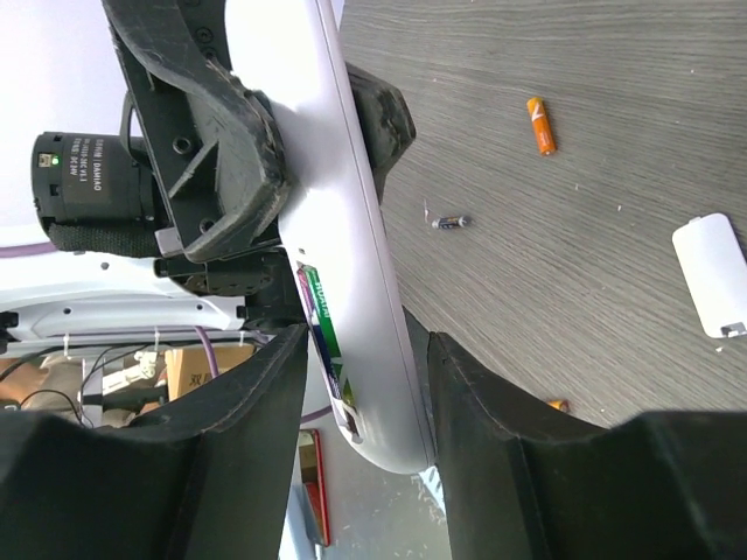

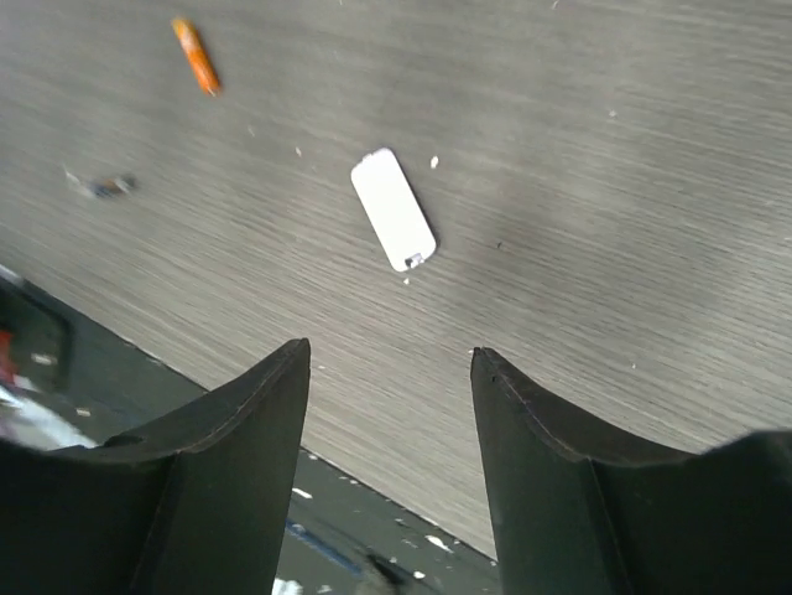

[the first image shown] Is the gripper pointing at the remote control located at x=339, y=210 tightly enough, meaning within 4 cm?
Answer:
no
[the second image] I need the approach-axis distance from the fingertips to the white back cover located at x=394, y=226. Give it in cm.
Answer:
10.5 cm
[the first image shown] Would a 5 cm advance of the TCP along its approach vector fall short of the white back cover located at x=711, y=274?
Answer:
yes
